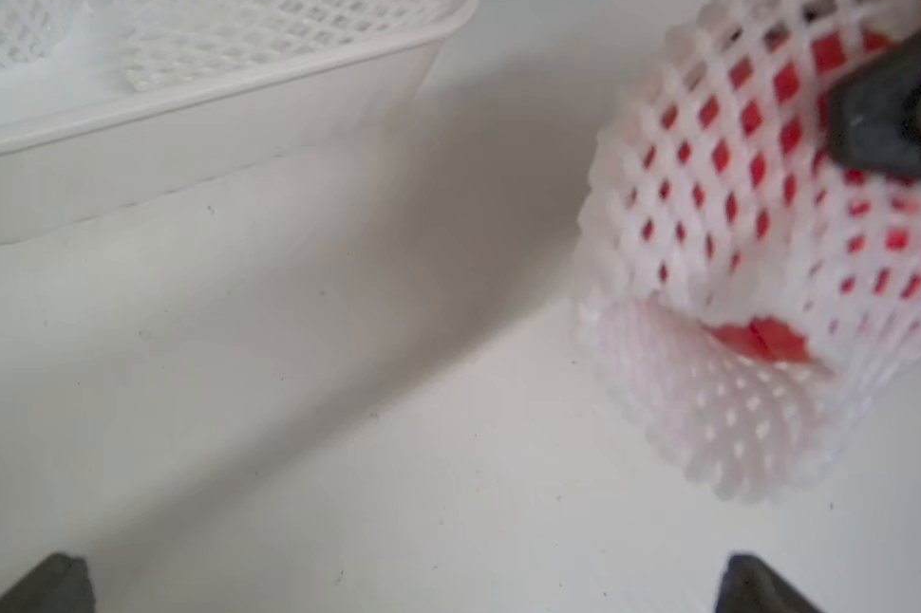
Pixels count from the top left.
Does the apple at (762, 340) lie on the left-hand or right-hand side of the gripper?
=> right
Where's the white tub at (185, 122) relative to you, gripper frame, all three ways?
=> 7.1 centimeters to the left / 2.2 centimeters up / 13.5 centimeters forward
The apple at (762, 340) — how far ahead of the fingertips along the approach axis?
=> 5.1 centimeters
